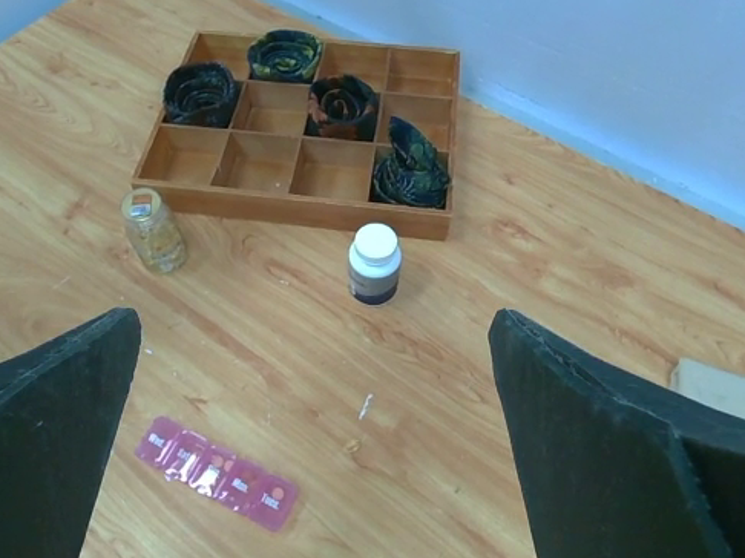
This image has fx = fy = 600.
side offset the lid at pixel column 376, row 242 ... 4.1 cm to the right
